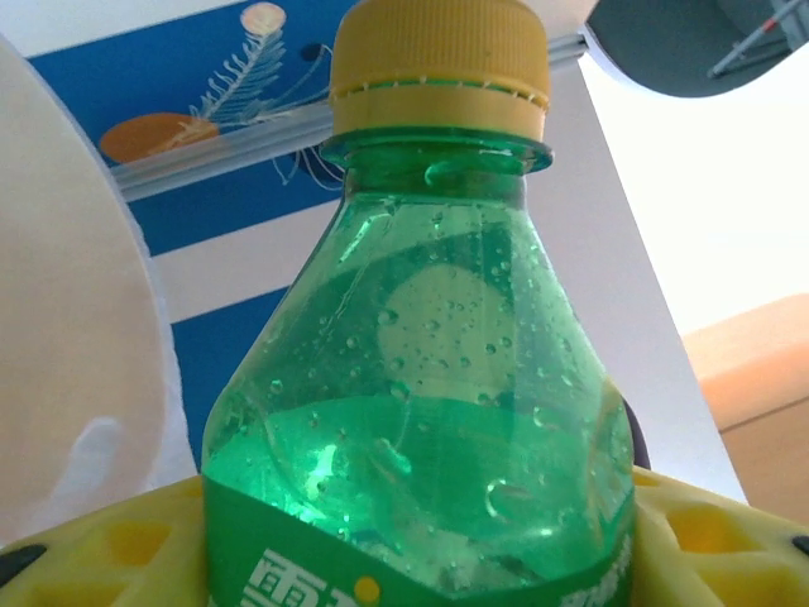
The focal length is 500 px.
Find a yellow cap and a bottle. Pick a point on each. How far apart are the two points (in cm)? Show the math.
Yellow cap: pixel (417, 62), depth ≈ 7.1 cm
Bottle: pixel (420, 443), depth ≈ 6.1 cm
Difference across the image ≈ 5.2 cm
Depth difference = 7.1 - 6.1 = 1.0 cm
Total distance = √(difference across the image² + depth difference²) = √(5.2² + 1.0²) = 5.3 cm
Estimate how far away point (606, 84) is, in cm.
215.5
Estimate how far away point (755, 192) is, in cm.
194.2
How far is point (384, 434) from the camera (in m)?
0.06
